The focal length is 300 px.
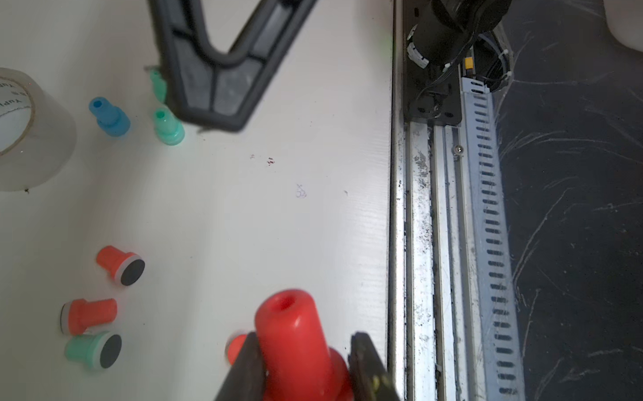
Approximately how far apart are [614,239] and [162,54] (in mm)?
475

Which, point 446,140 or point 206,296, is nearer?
point 206,296

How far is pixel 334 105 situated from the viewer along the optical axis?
35.0cm

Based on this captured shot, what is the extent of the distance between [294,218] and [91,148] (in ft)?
0.723

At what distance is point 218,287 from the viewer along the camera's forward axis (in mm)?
280

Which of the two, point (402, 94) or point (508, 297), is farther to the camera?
point (402, 94)

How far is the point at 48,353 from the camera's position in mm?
246

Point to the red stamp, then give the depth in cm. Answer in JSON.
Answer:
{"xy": [291, 326], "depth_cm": 8.9}

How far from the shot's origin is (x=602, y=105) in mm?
407

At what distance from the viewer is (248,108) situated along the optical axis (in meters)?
0.076

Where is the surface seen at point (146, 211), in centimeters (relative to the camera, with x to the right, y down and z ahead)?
(-17.3, 1.0, 28.6)

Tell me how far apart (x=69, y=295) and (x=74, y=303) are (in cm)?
2.8

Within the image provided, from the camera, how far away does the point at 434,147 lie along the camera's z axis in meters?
0.357

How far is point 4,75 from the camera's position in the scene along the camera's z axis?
25.1cm

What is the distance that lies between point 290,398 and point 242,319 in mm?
222

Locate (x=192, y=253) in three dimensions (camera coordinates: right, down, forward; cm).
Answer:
(-12.5, 4.8, 28.4)

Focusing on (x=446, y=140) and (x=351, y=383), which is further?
(x=446, y=140)

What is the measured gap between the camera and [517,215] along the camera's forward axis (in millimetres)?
345
